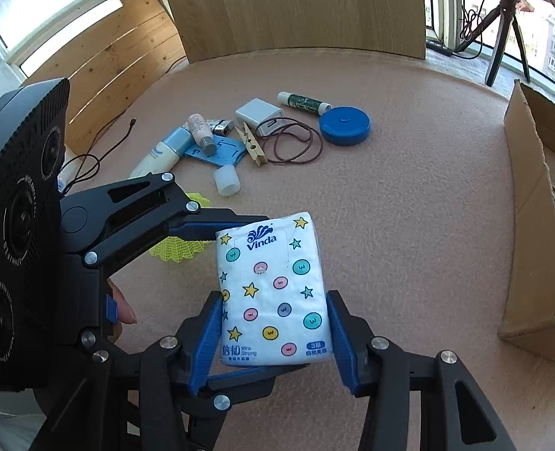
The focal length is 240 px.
**Quick one: depth of pixel (418,170)? Report lengths in millimetres.**
177 millimetres.

**What is the distance between the camera and pixel (340,263)? Report lengths in millimetres.**
160 millimetres.

**Range to pixel (268,337)? Report lengths in millimetres.**
104 millimetres.

**nearer the camera? pixel (287,327) or pixel (180,245)**
Pixel (287,327).

**Tell me how far it is between pixel (418,170) and pixel (268,337). Report lengths in millimetres.**
176 millimetres.

**In terms of distance to the camera, which is greater: pixel (408,164) or pixel (167,74)?**
Pixel (167,74).

**how far away is pixel (167,74) from pixel (180,245)
Report lengths in millimetres.**
586 millimetres.

**Pixel (287,327) from pixel (340,263), distance? Report lengths in millimetres.**
71 millimetres.

